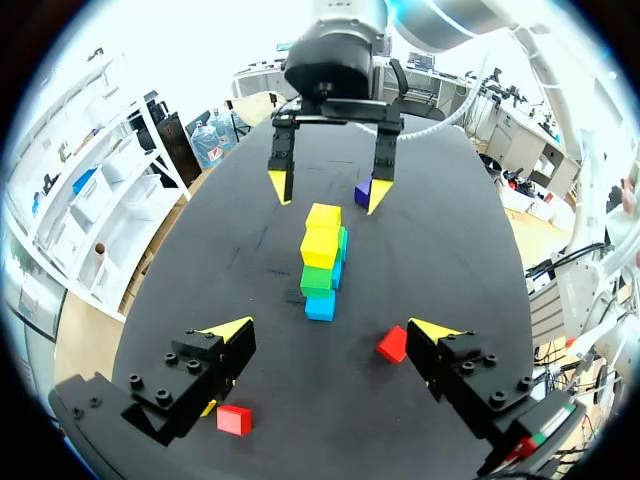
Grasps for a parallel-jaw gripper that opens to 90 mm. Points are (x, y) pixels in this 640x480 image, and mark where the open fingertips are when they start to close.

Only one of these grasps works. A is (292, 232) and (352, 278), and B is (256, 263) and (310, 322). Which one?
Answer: A

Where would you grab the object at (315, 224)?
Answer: [[295, 258], [348, 262]]

